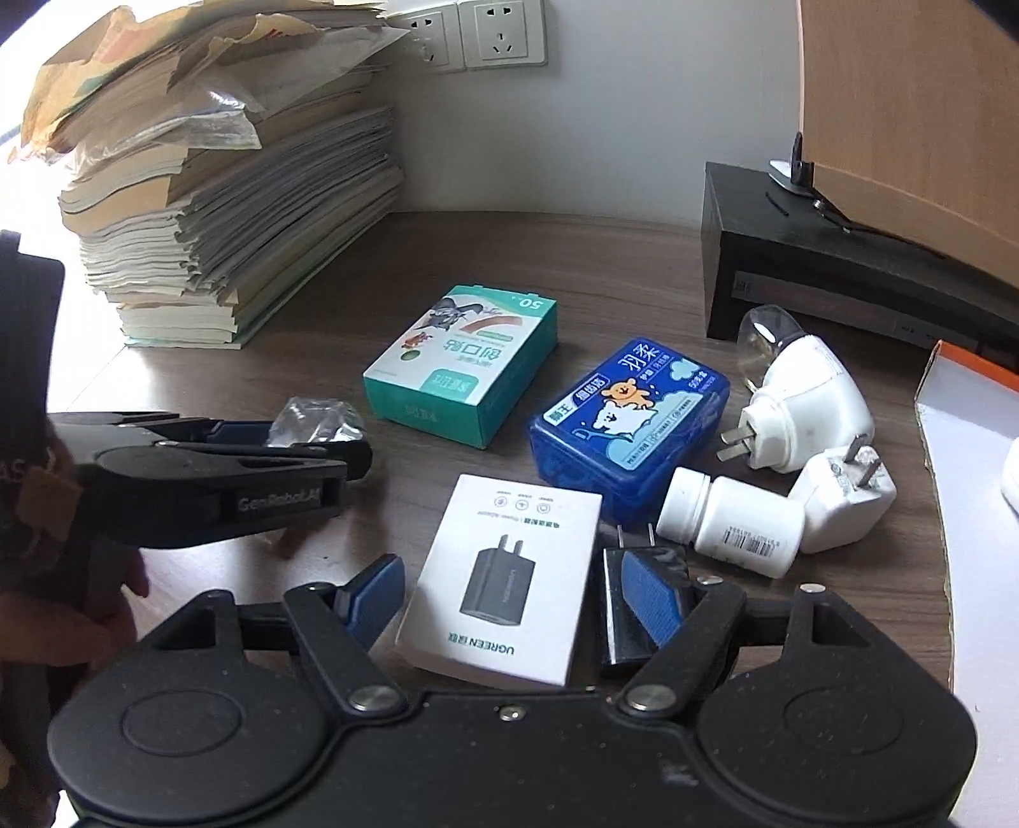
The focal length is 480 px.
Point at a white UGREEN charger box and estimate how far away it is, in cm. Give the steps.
Location: (502, 573)
Endpoints: (424, 566), (582, 598)
Size in pixels = sqrt((582 - 424)^2 + (598 - 566)^2) = 161 px
Physical size ≈ 5.6 cm
Distance from the camera = focal length * physical size / size in pixels = 480 * 5.6 / 161 = 16.7 cm
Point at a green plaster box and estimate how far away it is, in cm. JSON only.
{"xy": [461, 363], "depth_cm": 23.4}
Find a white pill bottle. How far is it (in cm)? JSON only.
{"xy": [732, 521], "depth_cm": 16.2}
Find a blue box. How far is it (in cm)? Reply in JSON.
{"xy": [630, 420], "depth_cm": 19.7}
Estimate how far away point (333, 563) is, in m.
0.197
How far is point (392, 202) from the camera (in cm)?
49.7
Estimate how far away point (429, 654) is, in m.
0.143
